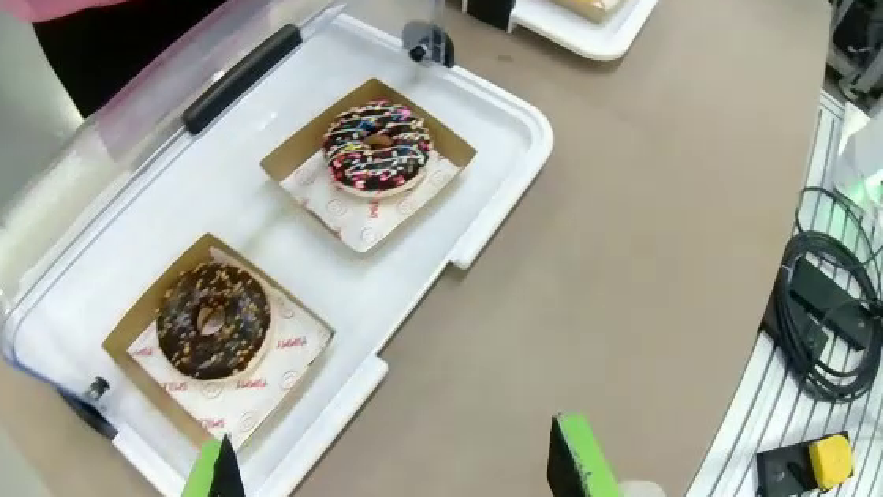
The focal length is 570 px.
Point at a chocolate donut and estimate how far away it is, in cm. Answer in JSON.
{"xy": [215, 311], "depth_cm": 43.2}
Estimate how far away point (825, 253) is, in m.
0.620
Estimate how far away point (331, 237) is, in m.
0.484
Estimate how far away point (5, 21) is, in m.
2.018
